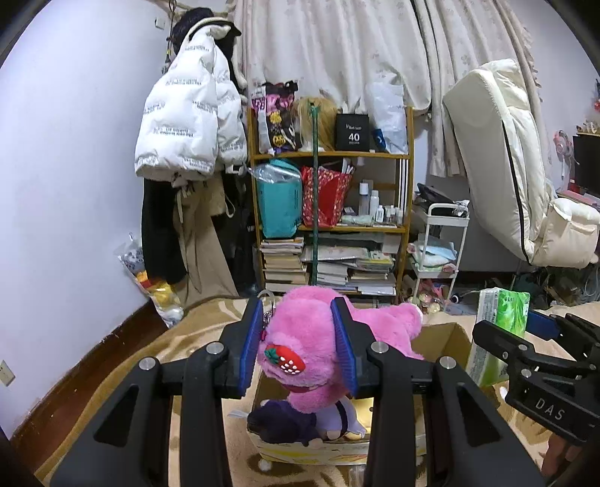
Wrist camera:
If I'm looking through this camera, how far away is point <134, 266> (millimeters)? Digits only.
836
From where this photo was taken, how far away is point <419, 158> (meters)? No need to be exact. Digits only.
1.06
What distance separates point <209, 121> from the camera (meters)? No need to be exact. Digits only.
0.66
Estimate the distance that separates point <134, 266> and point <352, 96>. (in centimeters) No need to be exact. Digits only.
125
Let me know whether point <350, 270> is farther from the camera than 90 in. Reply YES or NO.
NO
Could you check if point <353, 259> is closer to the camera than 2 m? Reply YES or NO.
YES
